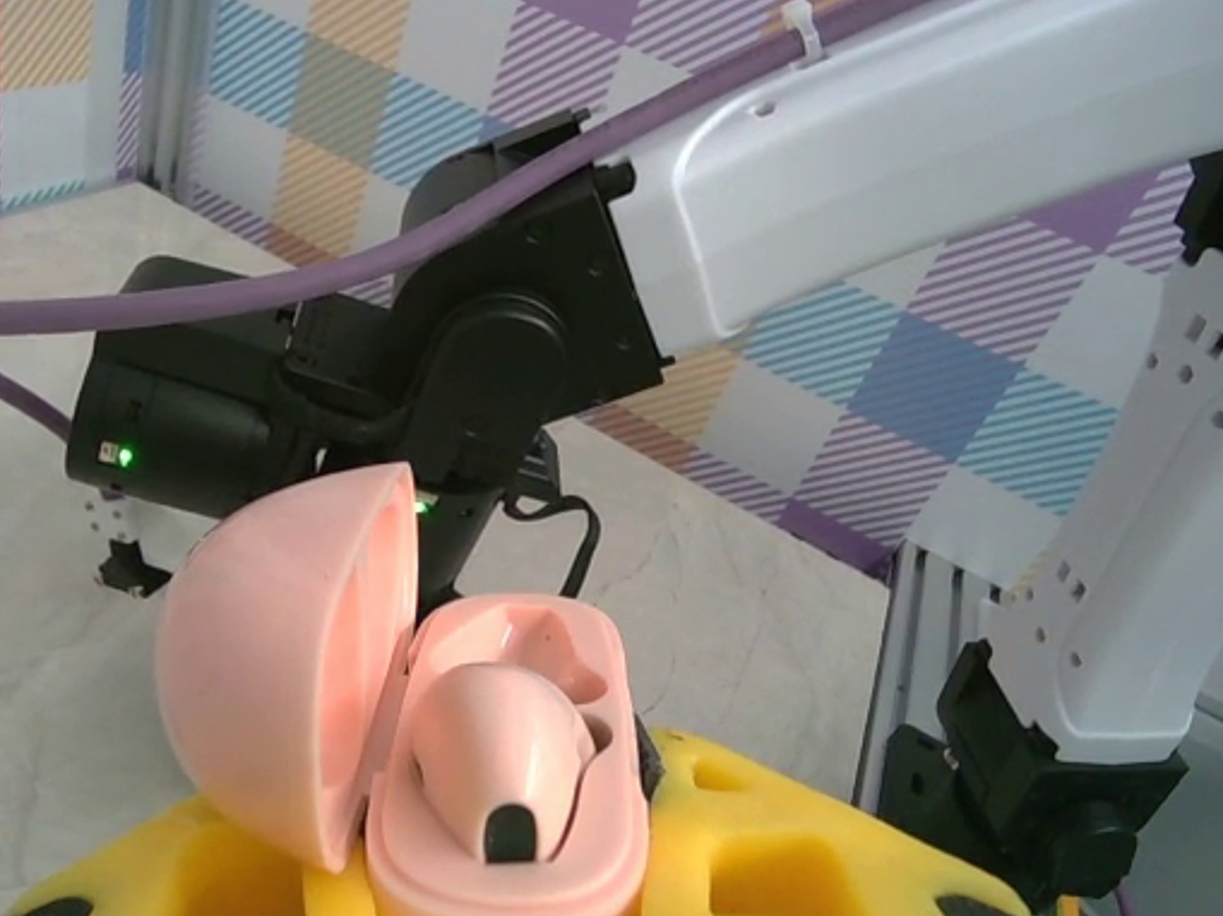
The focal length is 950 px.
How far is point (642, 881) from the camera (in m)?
0.061
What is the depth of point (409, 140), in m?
0.789
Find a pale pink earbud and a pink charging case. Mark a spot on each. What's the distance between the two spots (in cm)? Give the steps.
Pale pink earbud: at (503, 746), depth ≈ 6.3 cm
Pink charging case: at (294, 681), depth ≈ 6.0 cm
Offset in the image plane ≈ 1.4 cm
Depth offset = 6.3 - 6.0 = 0.3 cm
Straight-line distance = √(offset in the image plane² + depth offset²) = √(1.4² + 0.3²) = 1.4 cm
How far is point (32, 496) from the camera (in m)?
0.503
